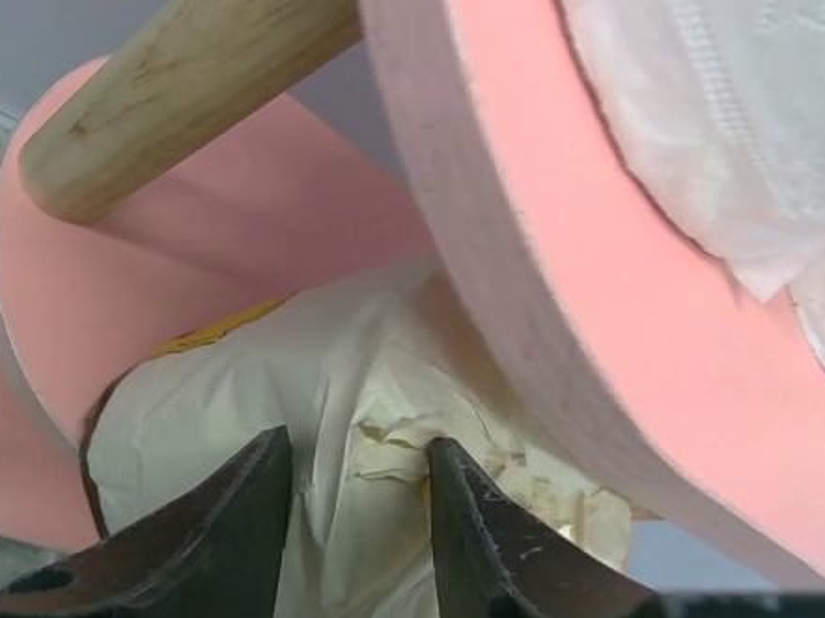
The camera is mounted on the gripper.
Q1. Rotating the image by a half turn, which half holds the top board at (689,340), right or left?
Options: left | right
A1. left

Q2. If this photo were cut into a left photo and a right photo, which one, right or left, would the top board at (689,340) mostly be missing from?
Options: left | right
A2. left

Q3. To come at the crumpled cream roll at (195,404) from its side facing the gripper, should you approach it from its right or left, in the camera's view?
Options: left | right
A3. right

